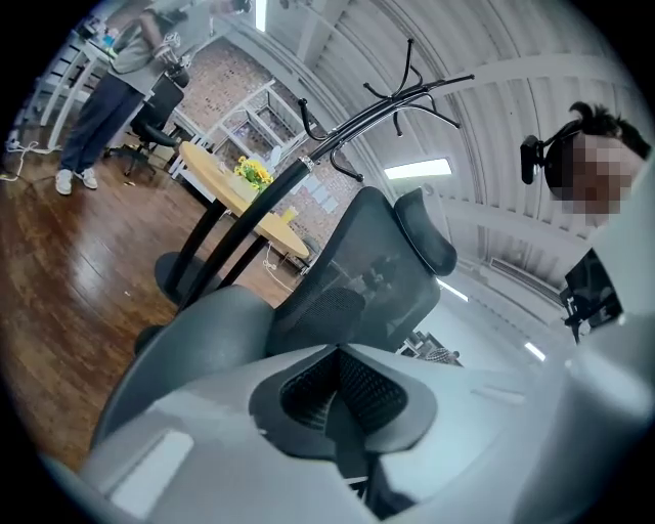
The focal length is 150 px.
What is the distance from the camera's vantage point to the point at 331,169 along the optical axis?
257.5cm

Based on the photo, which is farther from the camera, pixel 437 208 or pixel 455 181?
pixel 437 208

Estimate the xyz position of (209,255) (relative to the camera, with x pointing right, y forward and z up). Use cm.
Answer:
(-110.6, 118.7, 8.2)

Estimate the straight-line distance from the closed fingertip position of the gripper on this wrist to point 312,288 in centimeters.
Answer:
24.6

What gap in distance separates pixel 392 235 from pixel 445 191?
99.46 inches

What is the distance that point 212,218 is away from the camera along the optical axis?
1.949 feet

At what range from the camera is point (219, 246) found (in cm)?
35.4

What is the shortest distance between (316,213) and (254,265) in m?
1.53

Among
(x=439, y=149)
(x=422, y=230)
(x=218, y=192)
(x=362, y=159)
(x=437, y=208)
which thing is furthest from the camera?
(x=362, y=159)

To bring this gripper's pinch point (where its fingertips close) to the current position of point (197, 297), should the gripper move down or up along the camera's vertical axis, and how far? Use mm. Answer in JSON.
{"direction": "down", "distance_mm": 49}

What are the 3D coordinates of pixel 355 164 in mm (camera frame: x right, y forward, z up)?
(451, 2600, 1890)

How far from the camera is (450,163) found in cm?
116.9

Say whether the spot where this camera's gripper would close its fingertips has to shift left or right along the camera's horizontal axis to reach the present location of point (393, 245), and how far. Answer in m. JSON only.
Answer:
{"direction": "right", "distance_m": 0.174}

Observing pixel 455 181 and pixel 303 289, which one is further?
pixel 455 181

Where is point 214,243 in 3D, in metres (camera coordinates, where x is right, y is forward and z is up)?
(-1.223, 1.383, 0.223)

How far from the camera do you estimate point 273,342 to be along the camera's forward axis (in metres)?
0.35

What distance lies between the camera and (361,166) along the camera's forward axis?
262.8cm

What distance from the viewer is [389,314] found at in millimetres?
449

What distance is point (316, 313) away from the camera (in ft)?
1.19

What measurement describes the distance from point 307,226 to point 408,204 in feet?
8.30

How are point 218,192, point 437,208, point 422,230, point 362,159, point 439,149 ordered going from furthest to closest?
point 362,159, point 437,208, point 439,149, point 422,230, point 218,192

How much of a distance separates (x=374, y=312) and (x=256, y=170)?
0.67m

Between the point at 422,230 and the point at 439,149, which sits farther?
the point at 439,149

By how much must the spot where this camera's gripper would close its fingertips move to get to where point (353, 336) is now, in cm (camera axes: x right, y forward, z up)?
(5.4, 30.2, -15.0)

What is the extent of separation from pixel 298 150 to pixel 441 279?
13.831ft

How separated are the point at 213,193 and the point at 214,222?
312 mm

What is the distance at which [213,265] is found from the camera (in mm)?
367
